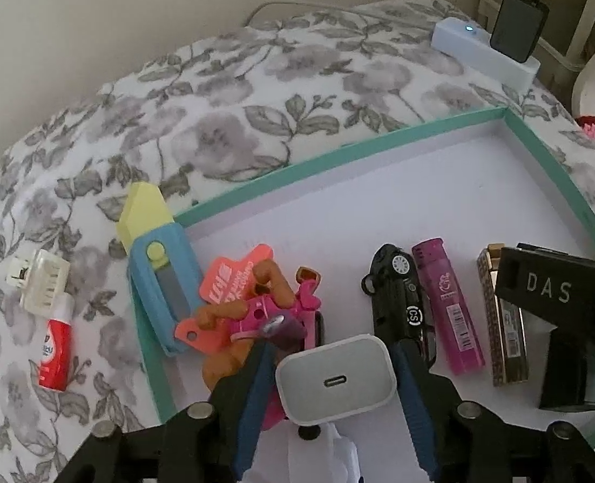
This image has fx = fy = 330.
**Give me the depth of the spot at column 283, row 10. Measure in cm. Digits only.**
36.8

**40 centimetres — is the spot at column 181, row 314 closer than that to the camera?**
Yes

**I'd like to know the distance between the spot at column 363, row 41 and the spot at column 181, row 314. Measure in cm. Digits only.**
32.1

